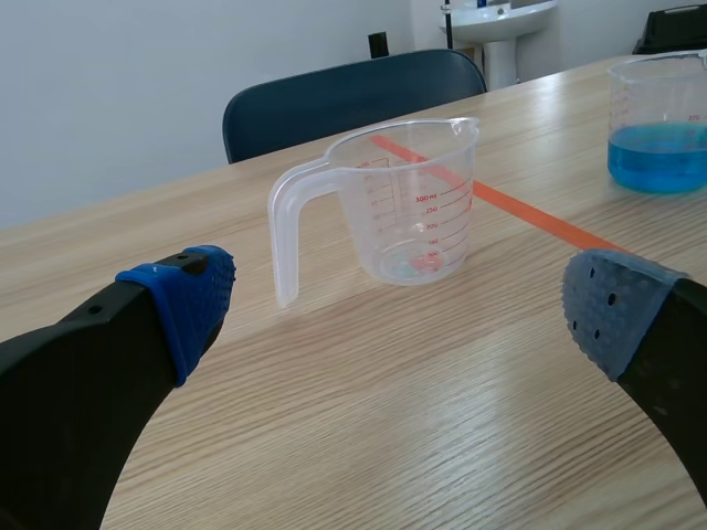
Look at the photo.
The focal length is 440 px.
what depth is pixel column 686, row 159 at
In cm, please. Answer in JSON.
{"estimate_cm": 30.4}
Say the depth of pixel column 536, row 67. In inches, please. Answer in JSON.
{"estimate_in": 88.3}
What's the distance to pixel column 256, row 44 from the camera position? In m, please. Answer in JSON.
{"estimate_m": 1.502}
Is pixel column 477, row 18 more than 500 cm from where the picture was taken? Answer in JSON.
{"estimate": false}
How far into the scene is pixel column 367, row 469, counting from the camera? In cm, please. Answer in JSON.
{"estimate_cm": 18.0}
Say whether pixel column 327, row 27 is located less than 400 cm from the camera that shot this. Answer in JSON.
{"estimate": true}
